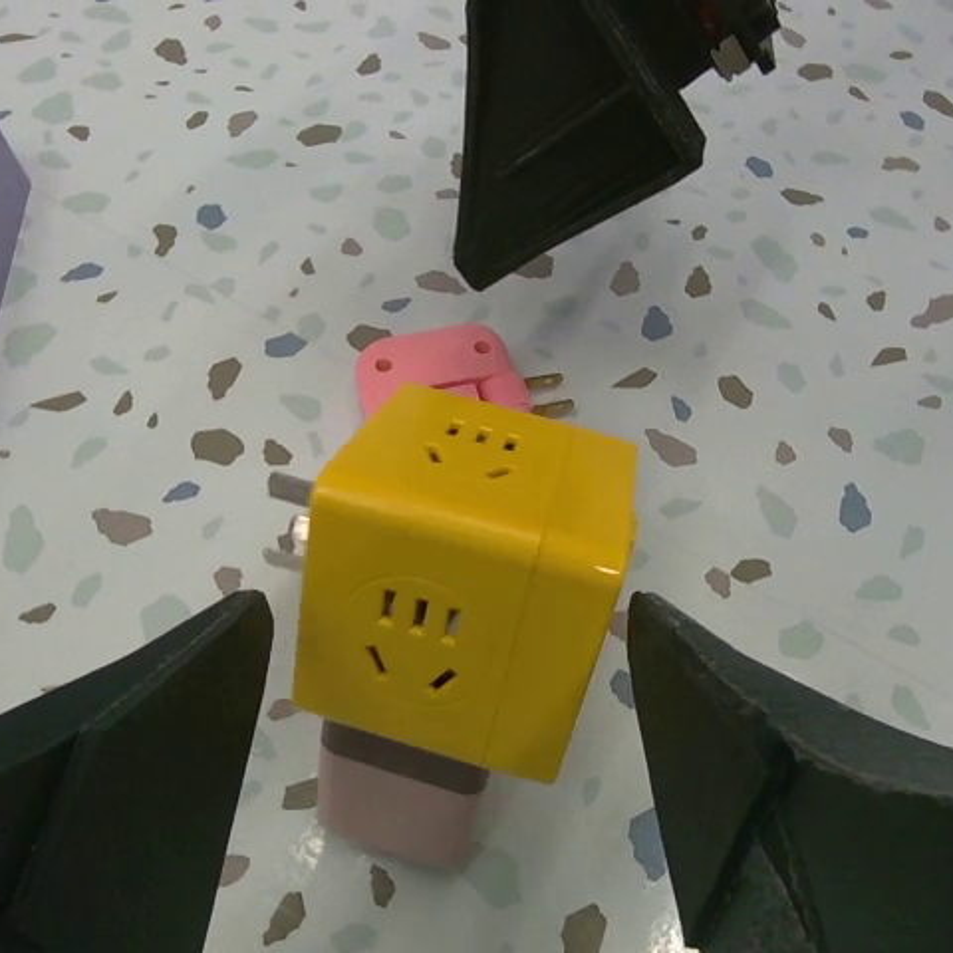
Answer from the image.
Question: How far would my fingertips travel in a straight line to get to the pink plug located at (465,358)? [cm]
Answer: 14.3

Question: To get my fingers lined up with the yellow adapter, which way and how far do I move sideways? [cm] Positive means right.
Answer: 0.6

